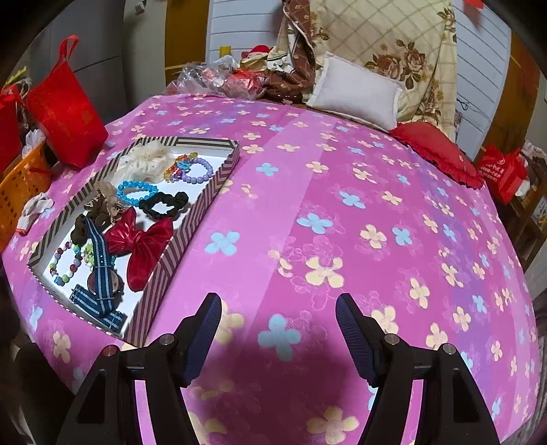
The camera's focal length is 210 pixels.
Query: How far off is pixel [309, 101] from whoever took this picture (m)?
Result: 0.757 m
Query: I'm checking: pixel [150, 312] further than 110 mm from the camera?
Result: Yes
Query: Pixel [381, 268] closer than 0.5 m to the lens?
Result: Yes
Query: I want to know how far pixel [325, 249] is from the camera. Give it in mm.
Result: 242 mm
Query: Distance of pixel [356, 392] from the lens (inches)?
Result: 5.7 in
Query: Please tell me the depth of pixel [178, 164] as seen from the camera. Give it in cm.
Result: 30.1 cm
